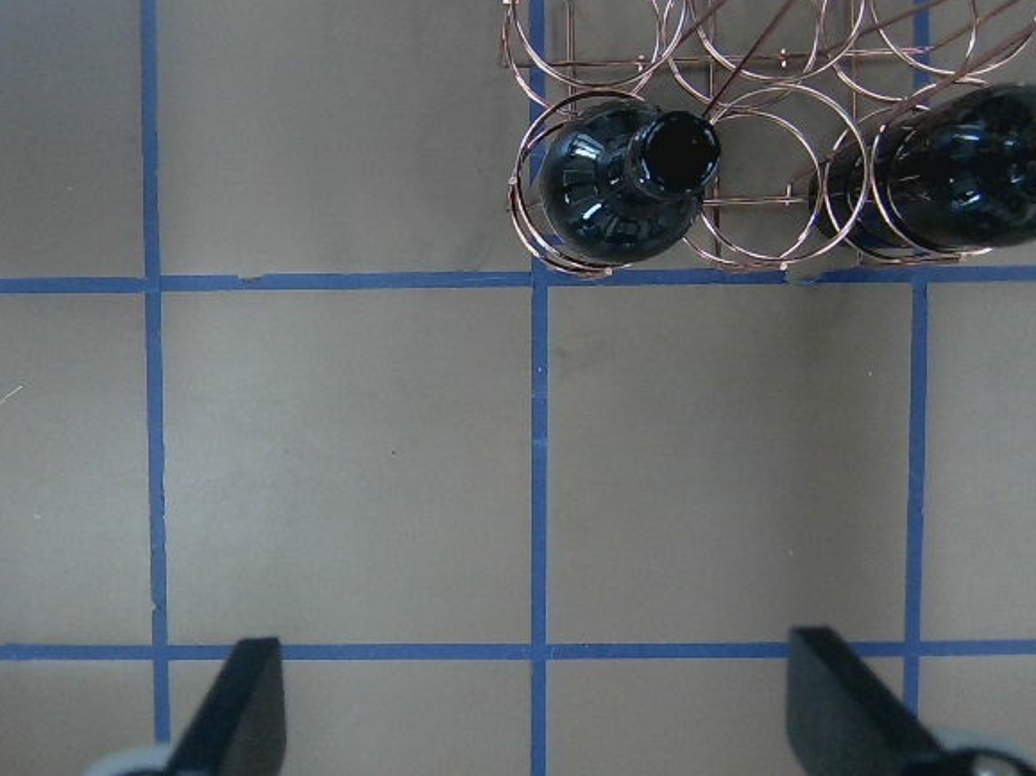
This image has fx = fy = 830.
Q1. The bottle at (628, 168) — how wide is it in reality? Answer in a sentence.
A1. The bottle at (628, 168) has a width of 7 centimeters.

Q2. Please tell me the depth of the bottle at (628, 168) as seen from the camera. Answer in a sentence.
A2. From the viewpoint of this photo, the bottle at (628, 168) is 28 centimeters away.

